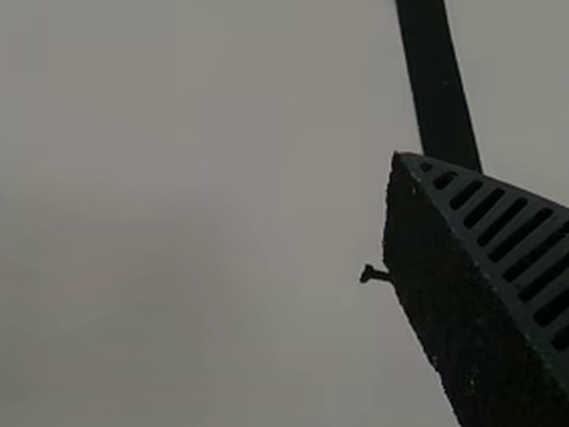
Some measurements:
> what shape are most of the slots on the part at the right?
long with rounded ends
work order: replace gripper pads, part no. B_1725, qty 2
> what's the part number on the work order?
the part number is B_1725.
> what depth is the black strip located at <426, 8> at
Looks like 0.404 meters.
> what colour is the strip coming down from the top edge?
black
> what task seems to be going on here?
can't tell, no clear task
